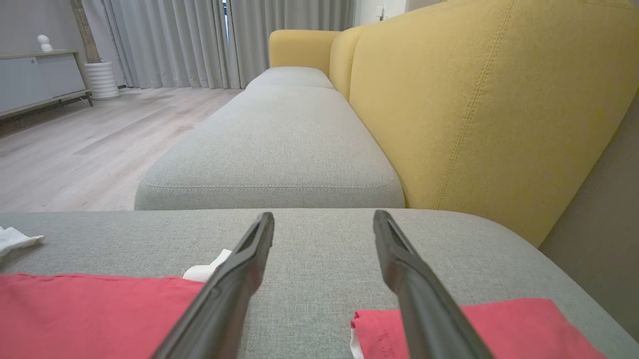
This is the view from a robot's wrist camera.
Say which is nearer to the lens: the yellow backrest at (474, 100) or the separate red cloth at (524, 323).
The separate red cloth.
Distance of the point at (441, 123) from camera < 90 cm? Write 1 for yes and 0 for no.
1
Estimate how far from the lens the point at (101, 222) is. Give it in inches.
11.8 in.
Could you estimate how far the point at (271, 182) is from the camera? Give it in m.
0.474 m.
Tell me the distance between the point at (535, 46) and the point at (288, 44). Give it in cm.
237.6 cm.
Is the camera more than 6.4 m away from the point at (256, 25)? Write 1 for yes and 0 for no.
0
